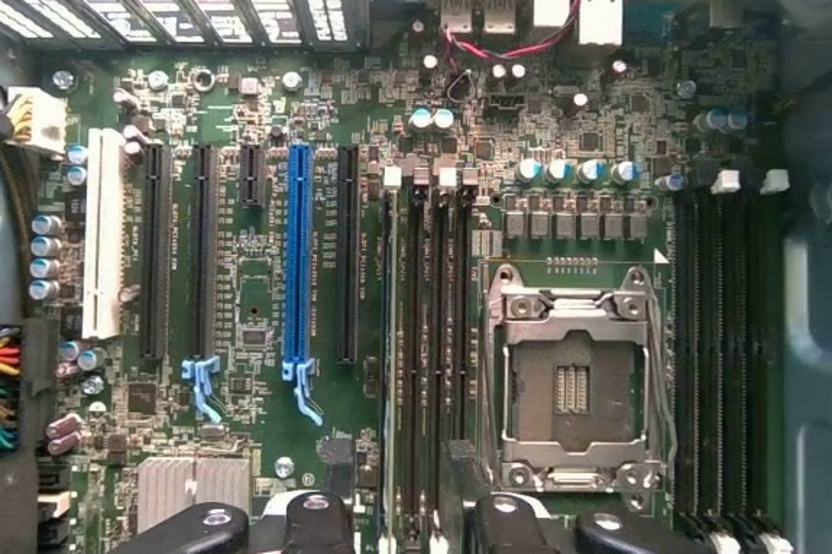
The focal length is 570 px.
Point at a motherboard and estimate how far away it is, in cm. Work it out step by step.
Position in the image: (326, 271)
Opposite edges: (61, 322), (776, 276)
Size in pixels = sqrt((776 - 61)^2 + (322 - 276)^2) = 716 px
Real size ≈ 30.6 cm
Distance = focal length * real size / size in pixels = 570 * 30.6 / 716 = 24.4 cm
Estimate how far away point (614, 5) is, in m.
0.22
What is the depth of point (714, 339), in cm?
23.8
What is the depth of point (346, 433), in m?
0.24
